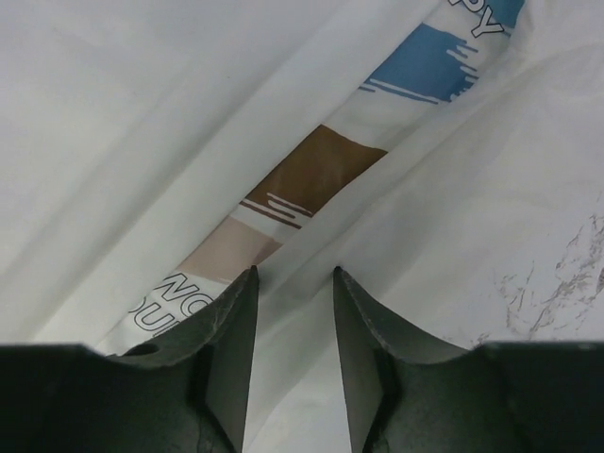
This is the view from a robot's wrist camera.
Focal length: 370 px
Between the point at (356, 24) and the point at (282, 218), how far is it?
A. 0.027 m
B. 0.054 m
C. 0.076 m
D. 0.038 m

C

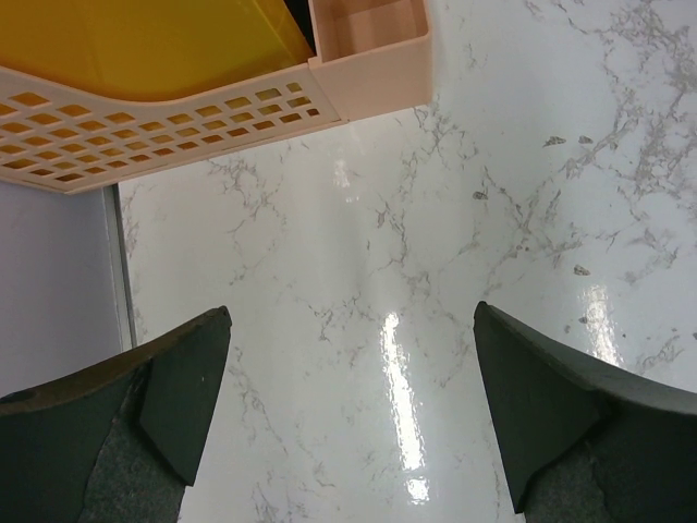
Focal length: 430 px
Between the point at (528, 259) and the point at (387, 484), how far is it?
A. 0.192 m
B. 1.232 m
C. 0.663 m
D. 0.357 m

A

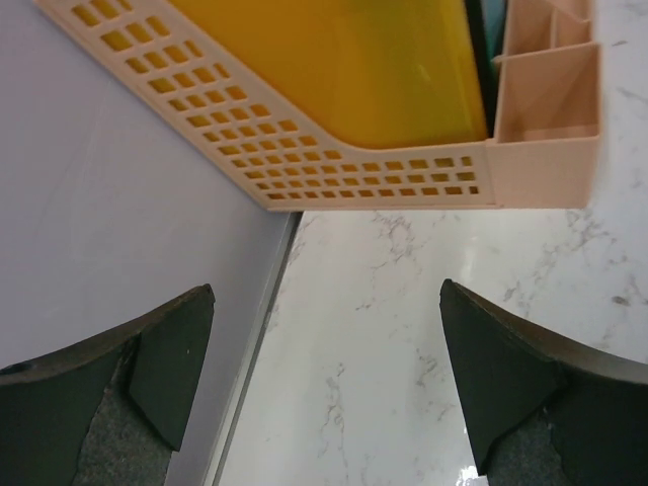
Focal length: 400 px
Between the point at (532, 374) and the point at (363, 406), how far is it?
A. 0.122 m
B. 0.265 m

B

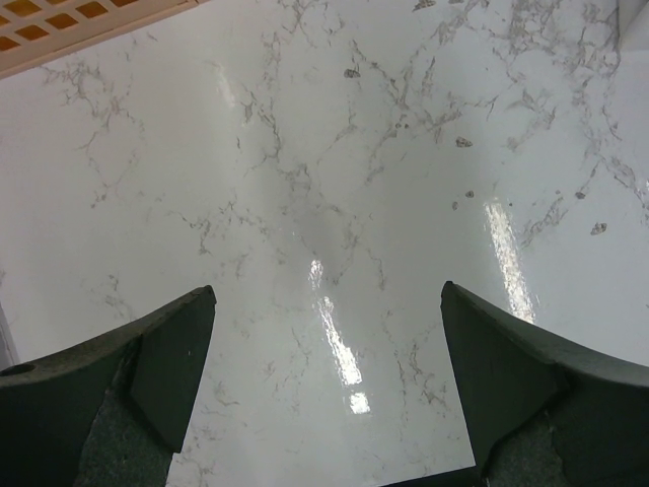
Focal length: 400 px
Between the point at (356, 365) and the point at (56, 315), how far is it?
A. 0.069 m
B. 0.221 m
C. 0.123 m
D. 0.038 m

B

